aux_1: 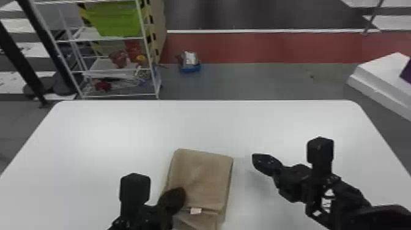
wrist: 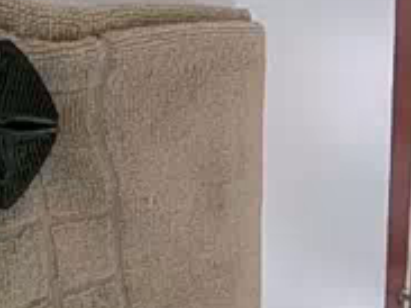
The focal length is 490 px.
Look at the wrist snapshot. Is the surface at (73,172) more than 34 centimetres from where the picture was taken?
no
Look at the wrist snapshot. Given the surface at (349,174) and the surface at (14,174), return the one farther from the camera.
surface at (349,174)
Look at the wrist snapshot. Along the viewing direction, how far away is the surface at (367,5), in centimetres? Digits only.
36.9
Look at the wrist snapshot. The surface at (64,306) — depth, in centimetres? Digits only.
20.5
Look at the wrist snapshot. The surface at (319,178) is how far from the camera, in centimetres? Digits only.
36.5
